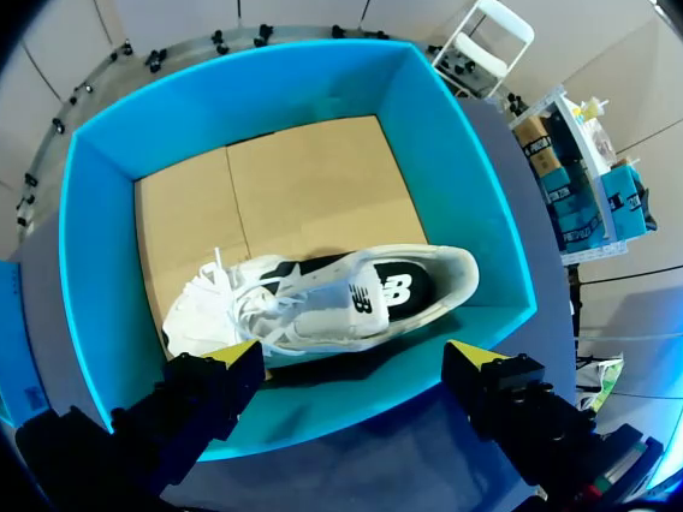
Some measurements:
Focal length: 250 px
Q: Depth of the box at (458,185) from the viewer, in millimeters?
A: Roughly 226 millimeters from the viewpoint.
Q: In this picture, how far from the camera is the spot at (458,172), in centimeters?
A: Close to 22.0 centimeters.
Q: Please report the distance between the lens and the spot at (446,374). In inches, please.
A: I'd estimate 3.9 inches.
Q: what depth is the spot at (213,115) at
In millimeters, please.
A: About 218 millimeters.
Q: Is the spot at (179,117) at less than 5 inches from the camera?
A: No.
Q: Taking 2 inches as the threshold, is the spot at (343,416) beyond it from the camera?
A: Yes.
